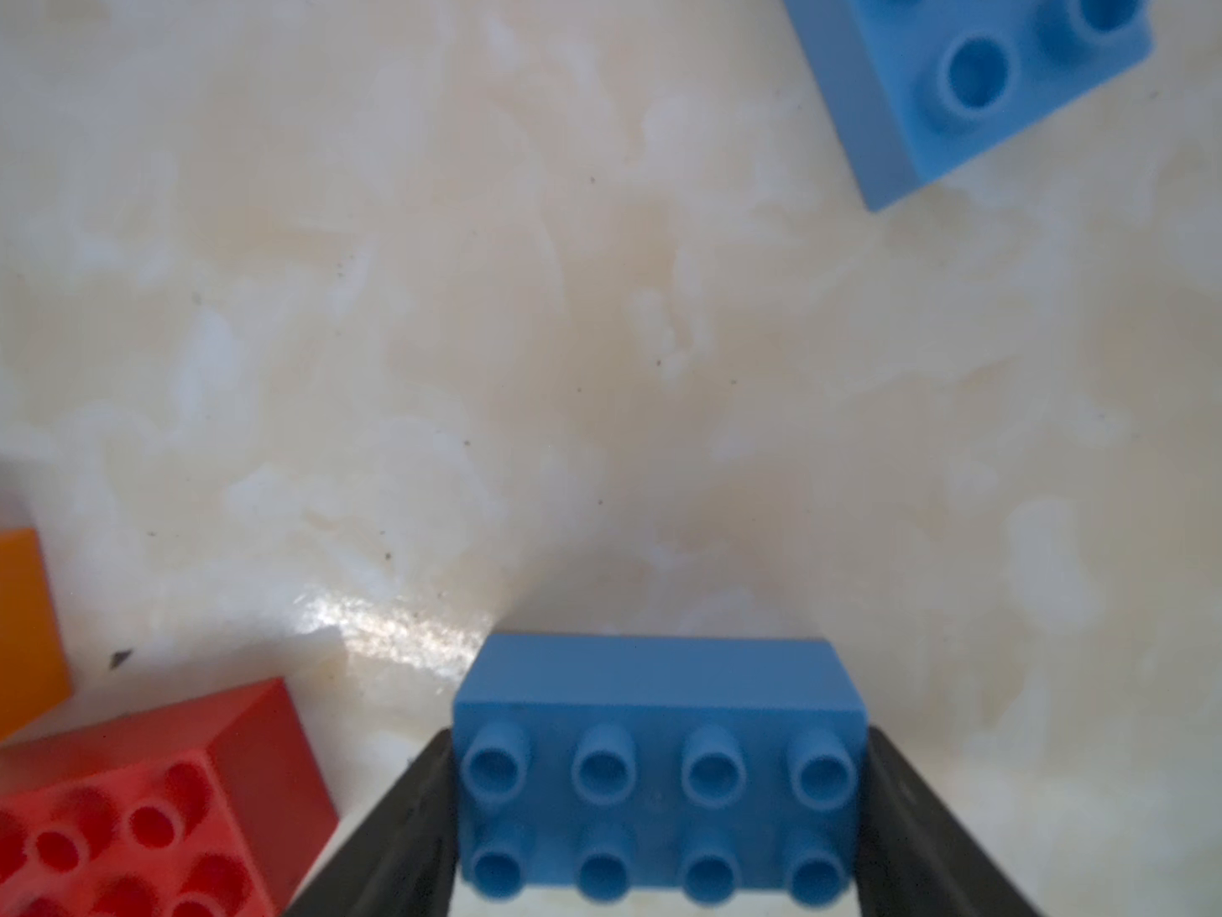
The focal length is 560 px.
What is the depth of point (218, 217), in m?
0.093
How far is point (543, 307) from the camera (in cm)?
9.5
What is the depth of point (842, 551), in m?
0.101
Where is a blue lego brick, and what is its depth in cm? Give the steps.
Position in the image: (660, 763)
Opposite edges: (458, 765), (859, 774)
Size in the image = √((859 - 458)² + (774 - 765)²) = 401 px
Actual size ≈ 5.8 cm
Depth = focal length × actual size / size in the image = 560 × 5.8 / 401 = 8.1 cm
